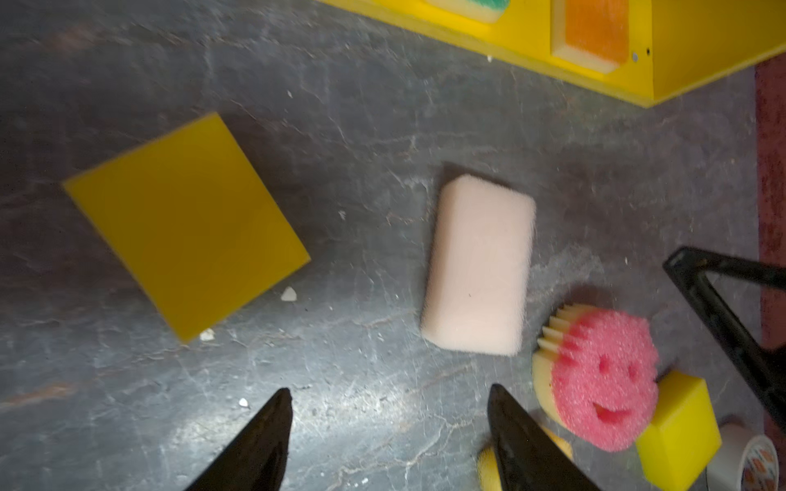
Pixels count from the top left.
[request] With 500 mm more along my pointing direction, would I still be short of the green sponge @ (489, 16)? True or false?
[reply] false
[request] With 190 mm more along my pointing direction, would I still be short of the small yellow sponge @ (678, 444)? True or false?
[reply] false
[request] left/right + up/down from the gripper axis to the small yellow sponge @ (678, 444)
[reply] In the gripper's own frame, pointing the fingers straight at the small yellow sponge @ (678, 444) calls for a shift of 27 cm right and 18 cm down.
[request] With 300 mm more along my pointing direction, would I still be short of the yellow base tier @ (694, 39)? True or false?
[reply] false
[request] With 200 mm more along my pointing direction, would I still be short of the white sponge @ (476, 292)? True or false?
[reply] false
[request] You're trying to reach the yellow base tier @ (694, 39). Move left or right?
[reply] Right!
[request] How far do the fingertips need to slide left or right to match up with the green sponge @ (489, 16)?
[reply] 8 cm right to line up with the green sponge @ (489, 16).
